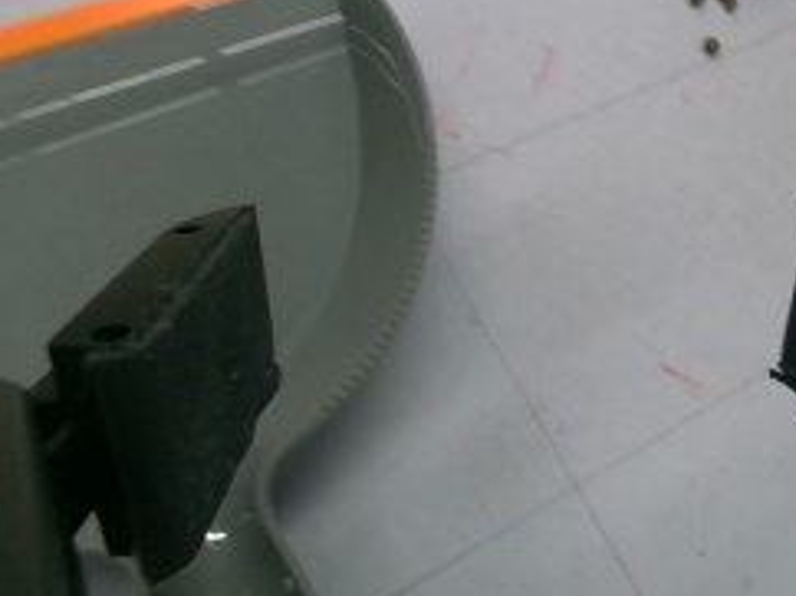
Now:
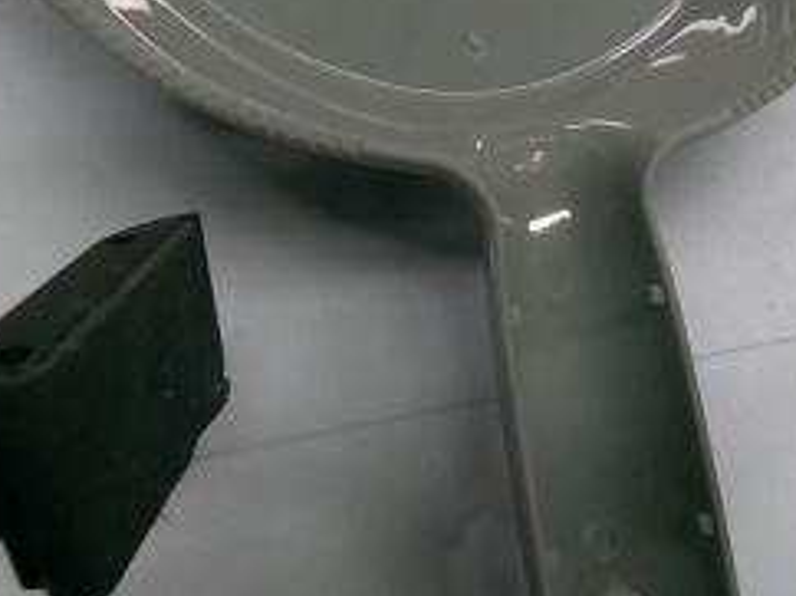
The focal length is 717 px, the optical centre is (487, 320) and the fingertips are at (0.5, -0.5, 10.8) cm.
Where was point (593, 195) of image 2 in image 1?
[232, 510]
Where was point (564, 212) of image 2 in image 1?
[219, 532]
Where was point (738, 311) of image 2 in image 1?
[454, 521]
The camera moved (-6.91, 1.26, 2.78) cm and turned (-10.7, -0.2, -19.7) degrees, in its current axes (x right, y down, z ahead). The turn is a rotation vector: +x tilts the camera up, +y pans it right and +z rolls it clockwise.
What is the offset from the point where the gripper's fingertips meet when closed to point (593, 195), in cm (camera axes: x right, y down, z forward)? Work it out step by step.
In image 1: (232, 510)
Lens distortion: small
Without the rotation = (232, 510) rotated by (10.7, 0.2, 19.7) degrees = (214, 281)
Disparity in x = 214 - 593 = -379 px
Pixels from centre = 214 - 487 = -273 px
Depth = (focal length * move right - pixels from centre * move ahead) / disparity = (717 * (-6.91) - (-273) * 2.78) / (-379) = (-4954.47 - (-758.94)) / (-379) = -4195.53 / (-379) = 11.1 cm
Right of the camera = (x - centre x) * depth / focal length = (593 - 487) * 11.1 / 717 = 1.6 cm
Down from the camera = (y - centre y) * depth / focal length = (195 - 320) * 11.1 / 717 = -1.9 cm
Offset = (right, down, depth) - fingertips = (1.6, -1.9, 11.1) - (0.5, -0.5, 10.8) = (1.1, -1.4, 0.3) cm
Between the fingers? maybe
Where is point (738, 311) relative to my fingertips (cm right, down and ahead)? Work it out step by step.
In image 1: (454, 521)
Lens distortion: small
Without the rotation = (454, 521) rotated by (10.7, 0.2, 19.7) degrees = (416, 363)
Disparity in x = 416 - 738 = -322 px
Pixels from centre = 416 - 487 = -71 px
Depth = (focal length * move right - pixels from centre * move ahead) / disparity = (717 * (-6.91) - (-71) * 2.78) / (-322) = (-4954.47 - (-197.38)) / (-322) = -4757.09 / (-322) = 14.8 cm
Right of the camera = (x - centre x) * depth / focal length = (738 - 487) * 14.8 / 717 = 5.2 cm
Down from the camera = (y - centre y) * depth / focal length = (311 - 320) * 14.8 / 717 = -0.2 cm
Offset = (right, down, depth) - fingertips = (5.2, -0.2, 14.8) - (0.5, -0.5, 10.8) = (4.7, 0.3, 4.0) cm
Between the fingers? no
